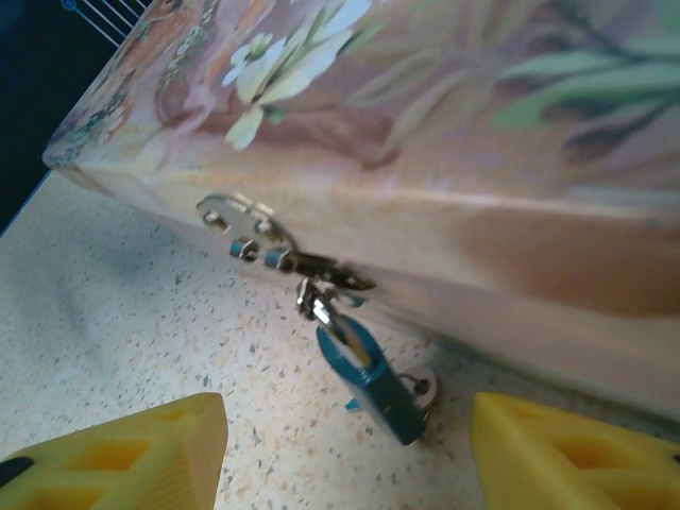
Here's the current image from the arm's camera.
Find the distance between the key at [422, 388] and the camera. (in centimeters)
11.8

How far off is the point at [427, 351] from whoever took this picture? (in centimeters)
12.3

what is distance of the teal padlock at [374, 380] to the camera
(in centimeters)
8.2

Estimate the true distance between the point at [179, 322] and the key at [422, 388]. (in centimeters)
13.5

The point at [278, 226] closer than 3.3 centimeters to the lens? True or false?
False

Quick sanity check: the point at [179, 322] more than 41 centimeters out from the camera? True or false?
False

